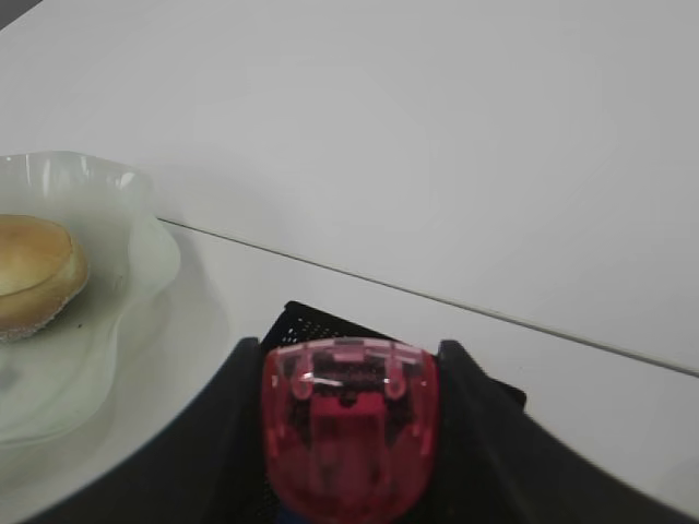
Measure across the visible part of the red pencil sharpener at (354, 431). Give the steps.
Physical size ≈ 3.1 cm
Edges: (264, 431), (436, 431)
Apparent size = 436 − 264 = 172 px
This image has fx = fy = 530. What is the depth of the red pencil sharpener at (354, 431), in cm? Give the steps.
Depth = focal length × physical size ÷ apparent size = 530 × 3.1 ÷ 172 = 9.6 cm
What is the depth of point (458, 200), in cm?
31.7
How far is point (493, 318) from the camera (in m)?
0.263
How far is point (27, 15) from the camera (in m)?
0.619
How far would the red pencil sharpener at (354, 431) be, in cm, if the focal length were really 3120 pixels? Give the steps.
Depth = focal length × physical size ÷ apparent size = 3120 × 3.1 ÷ 172 = 56.2 cm
